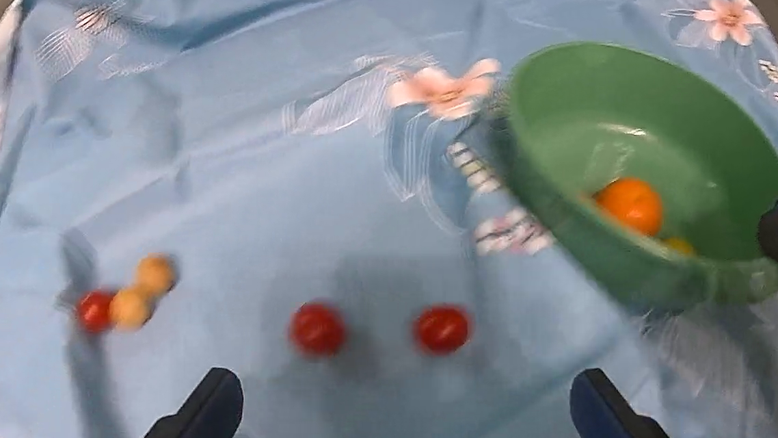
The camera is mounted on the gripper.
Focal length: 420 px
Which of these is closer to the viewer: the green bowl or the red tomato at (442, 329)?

The red tomato

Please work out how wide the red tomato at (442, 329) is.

0.029m

